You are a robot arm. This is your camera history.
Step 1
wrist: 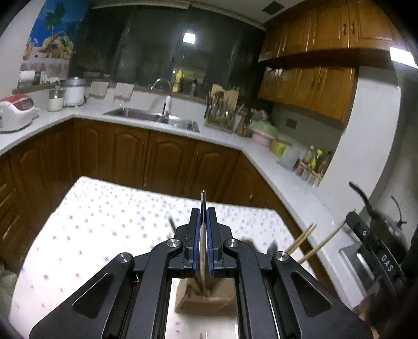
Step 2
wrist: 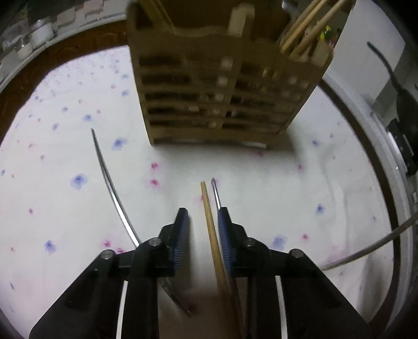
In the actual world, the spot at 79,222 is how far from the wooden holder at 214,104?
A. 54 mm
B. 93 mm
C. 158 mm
C
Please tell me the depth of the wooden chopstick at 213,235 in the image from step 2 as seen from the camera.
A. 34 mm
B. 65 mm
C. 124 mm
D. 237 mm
C
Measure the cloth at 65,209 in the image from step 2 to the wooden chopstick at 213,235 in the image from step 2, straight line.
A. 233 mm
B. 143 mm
B
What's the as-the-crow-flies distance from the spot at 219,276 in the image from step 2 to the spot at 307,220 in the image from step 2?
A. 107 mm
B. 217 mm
A
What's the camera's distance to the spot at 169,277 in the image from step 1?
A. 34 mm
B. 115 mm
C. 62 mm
C
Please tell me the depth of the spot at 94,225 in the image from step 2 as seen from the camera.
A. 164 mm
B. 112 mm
B
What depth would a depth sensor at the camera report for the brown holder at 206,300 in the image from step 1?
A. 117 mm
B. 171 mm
B
